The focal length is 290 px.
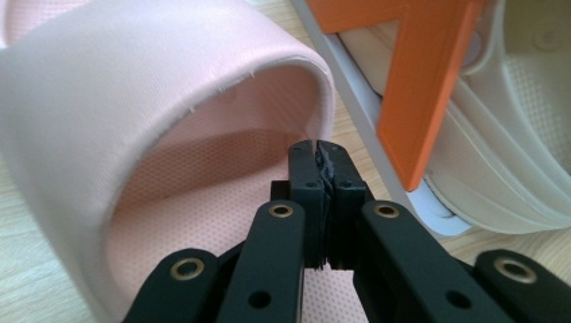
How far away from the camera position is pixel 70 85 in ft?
0.25

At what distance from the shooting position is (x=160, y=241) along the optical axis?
0.12m

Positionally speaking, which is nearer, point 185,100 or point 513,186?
point 185,100

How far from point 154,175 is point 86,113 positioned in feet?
0.21

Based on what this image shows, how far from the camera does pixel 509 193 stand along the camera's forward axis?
0.13 metres

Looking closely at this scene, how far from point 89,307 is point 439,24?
173 mm

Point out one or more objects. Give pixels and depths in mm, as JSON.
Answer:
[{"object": "dotted pink footbed", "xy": [202, 195], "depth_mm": 135}, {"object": "beige shoe", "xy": [512, 135], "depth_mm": 124}]

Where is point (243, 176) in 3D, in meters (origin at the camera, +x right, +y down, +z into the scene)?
(-0.021, 0.008, 0.144)

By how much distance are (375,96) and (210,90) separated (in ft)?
0.42

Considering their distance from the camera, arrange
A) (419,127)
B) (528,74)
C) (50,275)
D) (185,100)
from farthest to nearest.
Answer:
(528,74), (419,127), (50,275), (185,100)

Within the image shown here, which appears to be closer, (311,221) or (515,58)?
(311,221)

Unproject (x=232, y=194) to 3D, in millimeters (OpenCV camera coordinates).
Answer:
(-25, 16, 140)

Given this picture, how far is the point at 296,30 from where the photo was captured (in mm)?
192

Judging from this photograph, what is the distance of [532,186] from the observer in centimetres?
12.5

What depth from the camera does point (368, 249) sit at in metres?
0.07

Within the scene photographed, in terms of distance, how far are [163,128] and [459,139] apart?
0.13m

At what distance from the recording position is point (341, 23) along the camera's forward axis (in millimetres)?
166

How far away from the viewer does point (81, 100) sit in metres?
0.07
